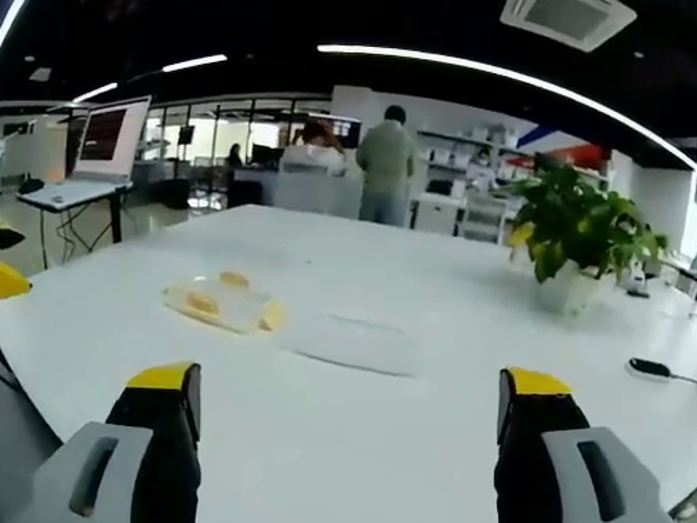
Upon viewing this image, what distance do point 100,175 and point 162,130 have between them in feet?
19.557

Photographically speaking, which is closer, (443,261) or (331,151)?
(443,261)

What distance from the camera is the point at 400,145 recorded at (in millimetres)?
2445

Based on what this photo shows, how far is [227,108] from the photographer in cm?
517.9

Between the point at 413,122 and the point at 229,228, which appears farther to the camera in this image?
the point at 413,122

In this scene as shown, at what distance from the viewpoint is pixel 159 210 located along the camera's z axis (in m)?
4.251

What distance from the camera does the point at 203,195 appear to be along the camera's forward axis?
4.979 meters

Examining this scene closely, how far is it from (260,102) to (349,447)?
21.227 feet

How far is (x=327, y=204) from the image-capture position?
5.263 feet

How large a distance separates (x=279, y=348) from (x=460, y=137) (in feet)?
19.279

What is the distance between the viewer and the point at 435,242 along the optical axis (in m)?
1.069

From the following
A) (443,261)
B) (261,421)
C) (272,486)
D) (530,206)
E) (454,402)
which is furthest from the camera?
(443,261)

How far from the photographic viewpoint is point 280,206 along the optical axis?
62.66 inches

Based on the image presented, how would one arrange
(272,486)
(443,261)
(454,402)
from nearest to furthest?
(272,486) → (454,402) → (443,261)

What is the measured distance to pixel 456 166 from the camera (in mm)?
5251

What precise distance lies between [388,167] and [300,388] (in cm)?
242.6

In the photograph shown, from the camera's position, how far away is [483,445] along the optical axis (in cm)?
23.3

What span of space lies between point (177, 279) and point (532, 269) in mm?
1011

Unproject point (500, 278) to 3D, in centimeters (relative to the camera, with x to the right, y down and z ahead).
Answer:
(42.4, 5.2, 74.1)

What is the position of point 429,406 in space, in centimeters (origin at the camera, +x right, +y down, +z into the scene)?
(9.1, 16.4, 29.1)

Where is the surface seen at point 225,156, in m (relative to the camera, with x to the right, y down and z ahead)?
(-2.508, -2.114, 5.317)

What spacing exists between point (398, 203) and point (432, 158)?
132.86 inches

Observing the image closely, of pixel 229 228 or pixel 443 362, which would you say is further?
pixel 229 228
